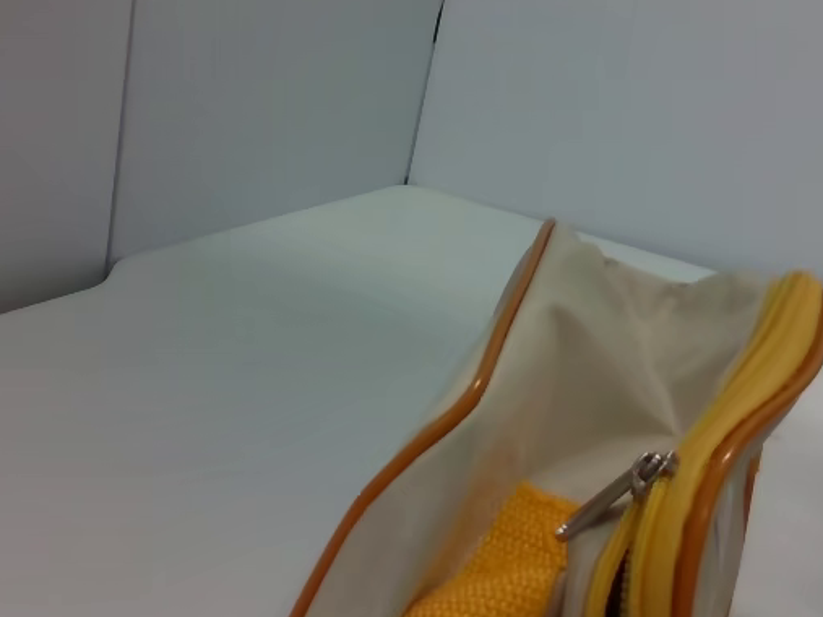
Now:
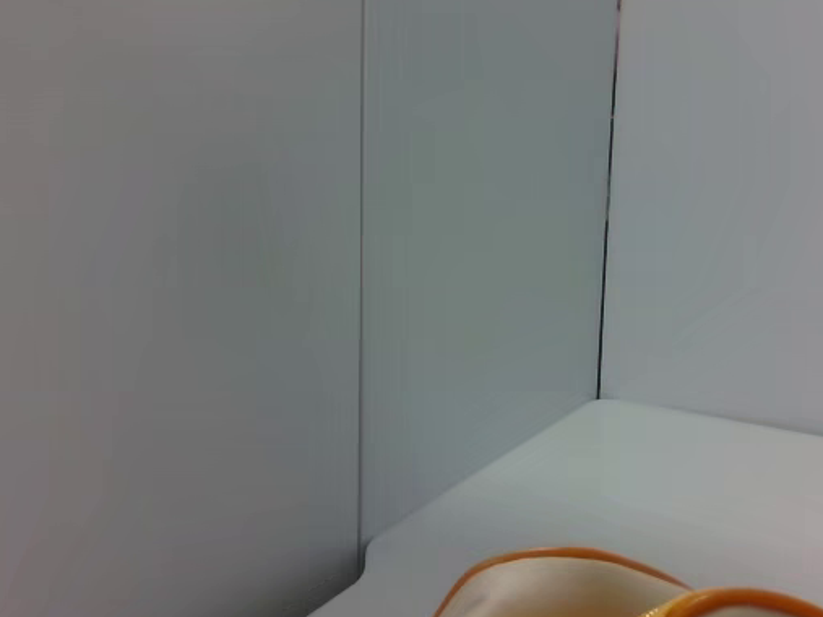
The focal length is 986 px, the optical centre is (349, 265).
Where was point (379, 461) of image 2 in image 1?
[139, 176]
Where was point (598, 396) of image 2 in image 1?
[405, 182]
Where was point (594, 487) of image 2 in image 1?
[374, 250]
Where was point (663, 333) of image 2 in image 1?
[478, 125]
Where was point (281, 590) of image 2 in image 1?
[0, 282]
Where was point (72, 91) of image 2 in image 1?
out of view
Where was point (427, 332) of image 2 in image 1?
[216, 49]
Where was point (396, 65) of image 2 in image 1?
out of view
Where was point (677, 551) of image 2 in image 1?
[437, 307]
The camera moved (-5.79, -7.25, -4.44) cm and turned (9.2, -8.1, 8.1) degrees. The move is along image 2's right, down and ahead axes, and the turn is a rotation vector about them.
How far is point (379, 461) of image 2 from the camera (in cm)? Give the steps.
In image 1: (139, 176)
Lens distortion: small
With the camera's turn undone = (139, 176) rotated by (-9.2, 8.1, -8.1) degrees = (282, 355)
Disparity in y = 355 - 461 = -106 px
Pixels from centre = 355 - 265 = 90 px
Depth = (focal length × move down - pixels from centre × move ahead) / disparity = (986 × (-7.25) - 90 × (-4.44)) / (-106) = (-7148.5 - (-399.6)) / (-106) = -6748.9 / (-106) = 63.7 cm
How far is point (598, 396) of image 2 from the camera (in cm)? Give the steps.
In image 1: (405, 182)
Lens distortion: small
With the camera's turn undone = (405, 182) rotated by (-9.2, 8.1, -8.1) degrees = (545, 323)
Disparity in y = 323 - 396 = -73 px
Pixels from centre = 323 - 265 = 58 px
Depth = (focal length × move down - pixels from centre × move ahead) / disparity = (986 × (-7.25) - 58 × (-4.44)) / (-73) = (-7148.5 - (-257.52)) / (-73) = -6890.98 / (-73) = 94.4 cm
